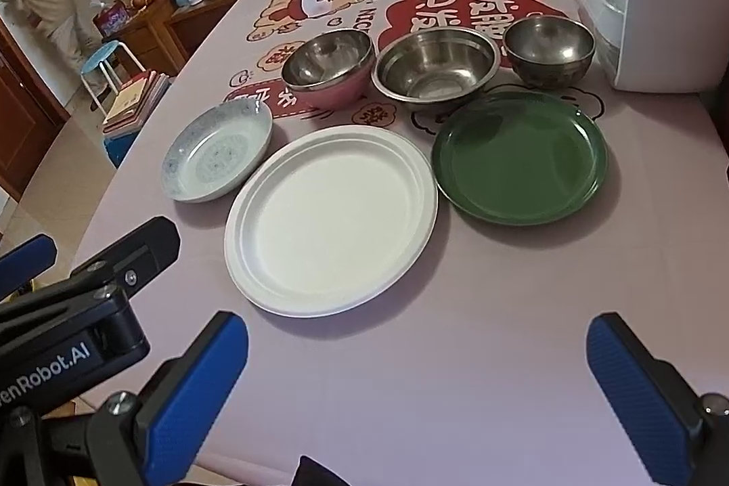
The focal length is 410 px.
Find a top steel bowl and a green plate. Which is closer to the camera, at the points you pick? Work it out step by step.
Top steel bowl: pixel (432, 66), depth ≈ 51.0 cm
Green plate: pixel (515, 158), depth ≈ 40.4 cm
Compare the depths: 40.4 < 51.0
Answer: green plate
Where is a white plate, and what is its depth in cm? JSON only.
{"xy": [334, 219], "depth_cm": 41.1}
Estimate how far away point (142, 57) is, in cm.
215.6
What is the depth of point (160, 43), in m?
2.088
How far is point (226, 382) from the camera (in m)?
0.096
